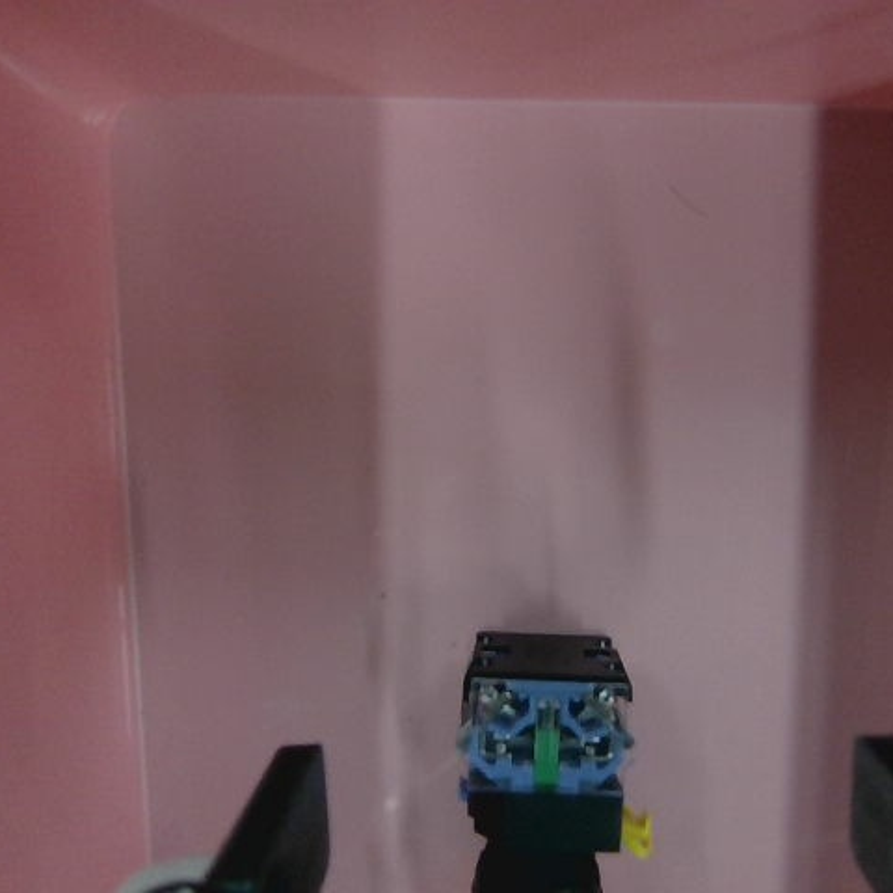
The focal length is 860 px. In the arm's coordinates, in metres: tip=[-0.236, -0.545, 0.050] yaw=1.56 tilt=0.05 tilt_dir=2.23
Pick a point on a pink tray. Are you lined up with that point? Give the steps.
Pink tray: pixel (32, 466)
Spot straight below the gripper: (574, 723)
Gap right in the picture ~ -0.104 m
Gap up in the picture ~ 0.057 m
Picture right, in the arm's axes = (cos(yaw), sin(yaw)) = (cos(1.56), sin(1.56)) = (0.011, 1.000)
Picture up, in the arm's axes = (-sin(yaw), cos(yaw)) = (-1.000, 0.011)
Move = gap right * picture right + gap up * picture up = -0.104 * (0.011, 1.000) + 0.057 * (-1.000, 0.011) = (-0.058, -0.103) m
New position = tip + move = (-0.236, -0.545) + (-0.058, -0.103) = (-0.294, -0.648) m
Distance to move = sqrt((-0.058)**2 + (-0.103)**2) = 0.118 m
Lined up (within 0.02 m)? 0.118 >= 0.02, so no
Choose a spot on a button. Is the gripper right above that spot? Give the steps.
Button: pixel (546, 745)
Spot straight below the gripper: (574, 723)
Gap right in the picture ~ -0.006 m
Gap up in the picture ~ -0.004 m
Picture right, in the arm's axes = (cos(yaw), sin(yaw)) = (cos(1.56), sin(1.56)) = (0.011, 1.000)
Picture up, in the arm's axes = (-sin(yaw), cos(yaw)) = (-1.000, 0.011)
Move = gap right * picture right + gap up * picture up = -0.006 * (0.011, 1.000) + (-0.004) * (-1.000, 0.011) = (0.004, -0.006) m
New position = tip + move = (-0.236, -0.545) + (0.004, -0.006) = (-0.232, -0.551) m
Distance to move = sqrt(0.004**2 + (-0.006)**2) = 0.007 m
Lined up (within 0.02 m)? 0.007 < 0.02, so yes
